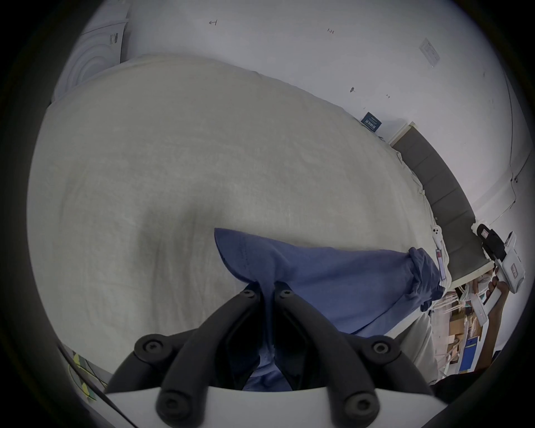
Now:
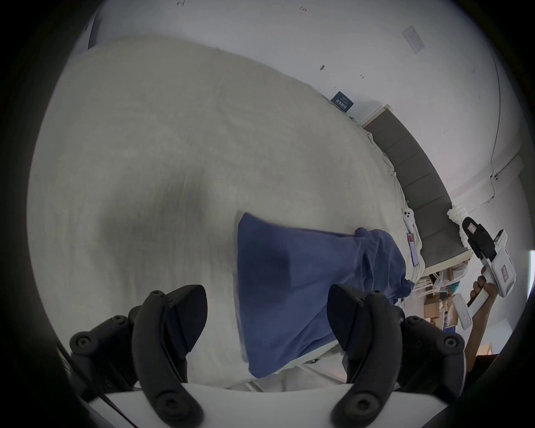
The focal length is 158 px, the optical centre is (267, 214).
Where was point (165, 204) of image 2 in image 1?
[278, 237]
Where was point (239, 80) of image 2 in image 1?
[293, 111]
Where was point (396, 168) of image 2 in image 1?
[424, 186]
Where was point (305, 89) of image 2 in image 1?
[340, 114]
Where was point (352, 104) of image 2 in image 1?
[380, 123]
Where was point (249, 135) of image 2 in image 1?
[320, 173]
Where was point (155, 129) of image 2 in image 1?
[248, 164]
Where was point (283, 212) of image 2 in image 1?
[353, 239]
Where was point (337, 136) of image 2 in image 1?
[375, 163]
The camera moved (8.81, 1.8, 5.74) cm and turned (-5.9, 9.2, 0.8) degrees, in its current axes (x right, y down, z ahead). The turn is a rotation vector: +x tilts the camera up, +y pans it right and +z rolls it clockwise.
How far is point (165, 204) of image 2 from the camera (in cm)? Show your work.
Match in image 1: (278, 237)
Lens distortion: too large to triangulate
Depth ~ 14.3 cm
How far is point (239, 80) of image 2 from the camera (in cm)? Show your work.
Match in image 1: (293, 111)
Lens distortion: too large to triangulate
Depth ~ 33.9 cm
